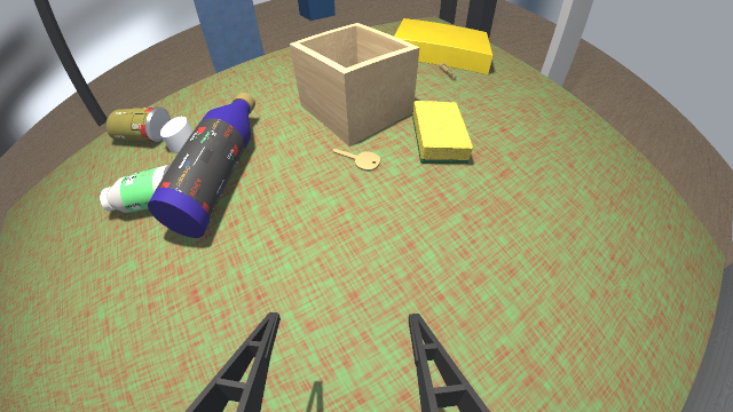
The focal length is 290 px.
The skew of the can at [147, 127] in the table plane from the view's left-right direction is 12 degrees.
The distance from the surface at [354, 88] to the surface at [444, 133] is 4.3 in.
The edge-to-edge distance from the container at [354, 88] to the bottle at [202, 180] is 2.4 in.
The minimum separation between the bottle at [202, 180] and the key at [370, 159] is 4.0 in.
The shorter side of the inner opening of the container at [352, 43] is 3.5 in.
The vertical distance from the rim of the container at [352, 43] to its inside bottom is 3.5 in.
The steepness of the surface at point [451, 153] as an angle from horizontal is 90 degrees.
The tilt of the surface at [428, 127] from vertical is 90 degrees.
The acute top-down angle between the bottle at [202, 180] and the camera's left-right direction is 83 degrees.
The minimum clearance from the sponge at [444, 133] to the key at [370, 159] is 1.8 in.
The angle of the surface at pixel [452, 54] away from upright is 0 degrees.
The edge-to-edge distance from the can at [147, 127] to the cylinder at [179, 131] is 0.8 in.
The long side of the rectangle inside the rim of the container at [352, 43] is 3.9 in.
